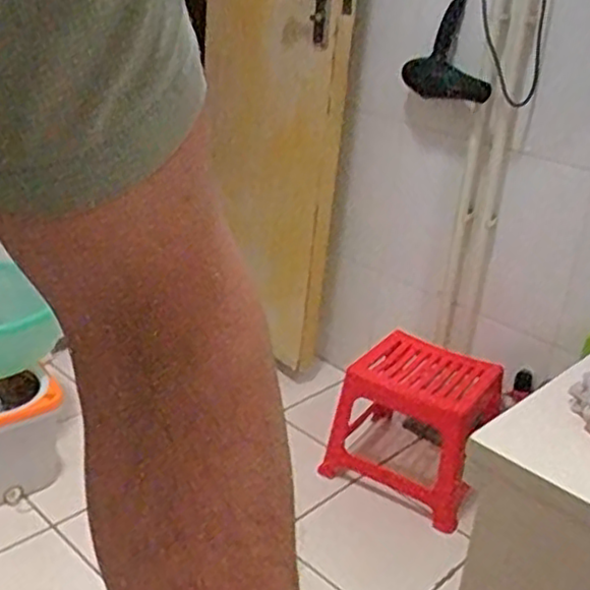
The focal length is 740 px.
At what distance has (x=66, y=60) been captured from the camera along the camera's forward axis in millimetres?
229

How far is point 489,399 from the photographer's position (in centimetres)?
173.1

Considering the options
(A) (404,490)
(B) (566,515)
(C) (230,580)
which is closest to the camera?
(C) (230,580)

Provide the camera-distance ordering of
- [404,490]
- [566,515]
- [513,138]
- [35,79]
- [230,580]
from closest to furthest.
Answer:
[35,79] < [230,580] < [566,515] < [513,138] < [404,490]

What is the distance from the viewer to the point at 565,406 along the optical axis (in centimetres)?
70.7

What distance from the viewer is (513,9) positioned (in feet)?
4.789

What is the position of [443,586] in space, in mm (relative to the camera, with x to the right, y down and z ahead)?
(298, 586, 1495)

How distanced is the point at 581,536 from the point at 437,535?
111.5 cm

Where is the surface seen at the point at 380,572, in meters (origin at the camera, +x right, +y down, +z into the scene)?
(0.185, 0.596, 1.604)

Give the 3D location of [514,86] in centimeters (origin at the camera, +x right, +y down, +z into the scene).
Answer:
(44.9, -42.6, 149.7)

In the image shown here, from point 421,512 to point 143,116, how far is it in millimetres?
1561

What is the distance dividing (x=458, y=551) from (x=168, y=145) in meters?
1.517

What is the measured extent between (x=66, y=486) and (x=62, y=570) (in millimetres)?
163

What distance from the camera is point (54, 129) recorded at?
9.30 inches

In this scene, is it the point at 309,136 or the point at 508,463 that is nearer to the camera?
the point at 508,463

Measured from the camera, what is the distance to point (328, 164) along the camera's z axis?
5.831 feet

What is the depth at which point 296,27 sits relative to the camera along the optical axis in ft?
5.509

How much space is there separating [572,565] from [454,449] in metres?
1.097

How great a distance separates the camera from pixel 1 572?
1.503 meters

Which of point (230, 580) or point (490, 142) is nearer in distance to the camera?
point (230, 580)

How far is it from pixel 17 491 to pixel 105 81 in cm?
151.1

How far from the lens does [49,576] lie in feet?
4.929

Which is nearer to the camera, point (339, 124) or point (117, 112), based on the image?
point (117, 112)
